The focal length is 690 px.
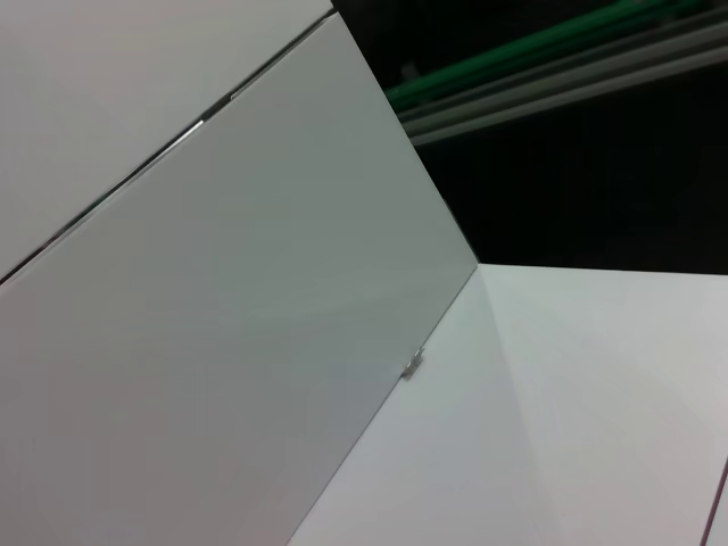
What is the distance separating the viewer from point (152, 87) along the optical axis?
2.222ft

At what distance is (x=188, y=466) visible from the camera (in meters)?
0.680

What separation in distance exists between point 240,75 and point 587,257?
1820 millimetres

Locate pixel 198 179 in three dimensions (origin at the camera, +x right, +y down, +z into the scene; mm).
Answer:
(-176, -97, 700)

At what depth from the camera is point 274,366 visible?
75.2 centimetres

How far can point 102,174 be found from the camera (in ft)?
2.099

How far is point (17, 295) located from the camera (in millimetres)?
586

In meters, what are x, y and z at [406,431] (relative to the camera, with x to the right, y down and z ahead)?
(0.041, 0.184, 0.810)

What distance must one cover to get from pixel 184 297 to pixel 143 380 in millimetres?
88

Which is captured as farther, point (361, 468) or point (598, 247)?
point (598, 247)

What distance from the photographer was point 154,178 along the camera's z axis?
67.1 centimetres

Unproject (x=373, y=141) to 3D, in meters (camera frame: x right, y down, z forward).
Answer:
(0.003, -0.167, 0.860)

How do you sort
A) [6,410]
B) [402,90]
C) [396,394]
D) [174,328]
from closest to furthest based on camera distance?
[6,410], [174,328], [396,394], [402,90]

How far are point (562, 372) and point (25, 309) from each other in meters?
0.548

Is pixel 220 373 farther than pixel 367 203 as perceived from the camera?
No

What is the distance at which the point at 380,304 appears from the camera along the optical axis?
0.859m

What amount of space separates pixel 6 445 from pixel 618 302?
0.656 m

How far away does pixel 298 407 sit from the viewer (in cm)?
77.1

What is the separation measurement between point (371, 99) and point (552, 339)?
1.209ft

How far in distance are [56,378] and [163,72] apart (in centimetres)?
31.0

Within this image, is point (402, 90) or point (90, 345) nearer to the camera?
point (90, 345)

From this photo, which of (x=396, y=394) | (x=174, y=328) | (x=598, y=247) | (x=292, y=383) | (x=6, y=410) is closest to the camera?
(x=6, y=410)

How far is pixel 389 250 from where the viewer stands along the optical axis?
87.2cm
